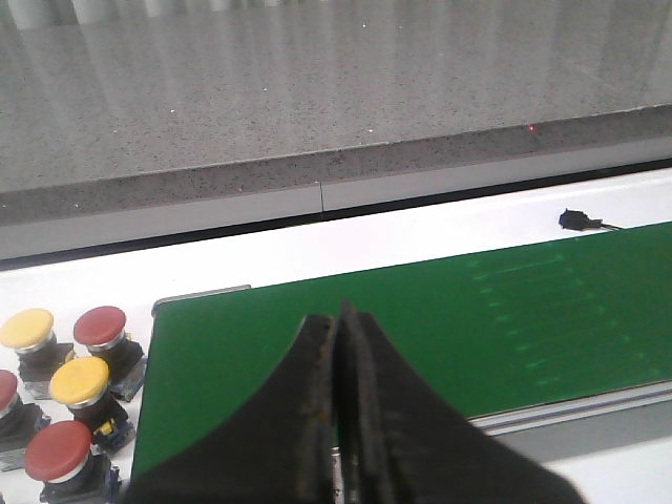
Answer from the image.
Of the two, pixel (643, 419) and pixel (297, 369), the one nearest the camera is pixel (297, 369).
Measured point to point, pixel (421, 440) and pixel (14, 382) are 38.2 centimeters apart.
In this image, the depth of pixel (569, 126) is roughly 58.3 centimeters.
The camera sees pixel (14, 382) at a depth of 35.9 centimeters.
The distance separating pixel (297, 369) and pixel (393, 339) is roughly 29.1 centimeters.
